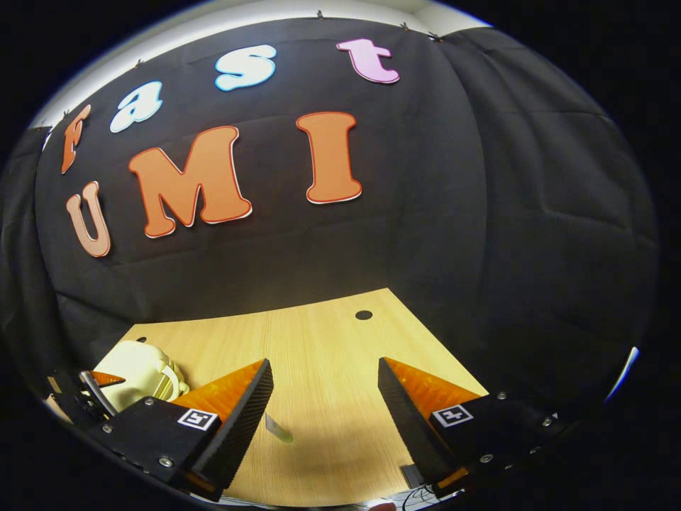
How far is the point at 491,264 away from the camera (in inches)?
24.07

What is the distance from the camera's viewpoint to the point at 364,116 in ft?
1.735

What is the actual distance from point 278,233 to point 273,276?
0.158m

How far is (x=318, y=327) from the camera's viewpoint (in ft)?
2.046

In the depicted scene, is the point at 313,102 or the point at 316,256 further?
the point at 316,256

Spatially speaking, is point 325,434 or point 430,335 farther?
point 430,335

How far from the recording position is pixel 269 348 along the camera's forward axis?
535 millimetres

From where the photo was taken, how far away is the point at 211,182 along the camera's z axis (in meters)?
0.504

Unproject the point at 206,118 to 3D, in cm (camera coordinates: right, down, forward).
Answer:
(-33.8, -42.1, 42.0)

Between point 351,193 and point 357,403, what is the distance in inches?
23.12

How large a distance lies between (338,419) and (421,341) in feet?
1.008

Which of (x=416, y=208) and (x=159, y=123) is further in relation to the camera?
(x=416, y=208)

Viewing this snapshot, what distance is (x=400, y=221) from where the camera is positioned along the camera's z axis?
2.307ft

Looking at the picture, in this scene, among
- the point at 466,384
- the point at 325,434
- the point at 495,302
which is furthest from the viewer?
the point at 495,302

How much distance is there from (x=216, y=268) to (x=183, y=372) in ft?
1.210

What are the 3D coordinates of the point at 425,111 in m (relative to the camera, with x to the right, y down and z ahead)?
(0.283, -0.513, 0.545)

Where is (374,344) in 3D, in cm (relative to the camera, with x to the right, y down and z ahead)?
(8.9, 25.2, 53.1)

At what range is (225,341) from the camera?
0.560m

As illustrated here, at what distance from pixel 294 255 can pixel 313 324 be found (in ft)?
0.784

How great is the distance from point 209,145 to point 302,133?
248mm

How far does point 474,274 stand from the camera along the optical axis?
26.52 inches

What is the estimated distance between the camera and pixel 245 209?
565 mm

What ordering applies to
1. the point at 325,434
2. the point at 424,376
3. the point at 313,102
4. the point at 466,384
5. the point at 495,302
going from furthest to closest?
the point at 495,302, the point at 313,102, the point at 466,384, the point at 325,434, the point at 424,376
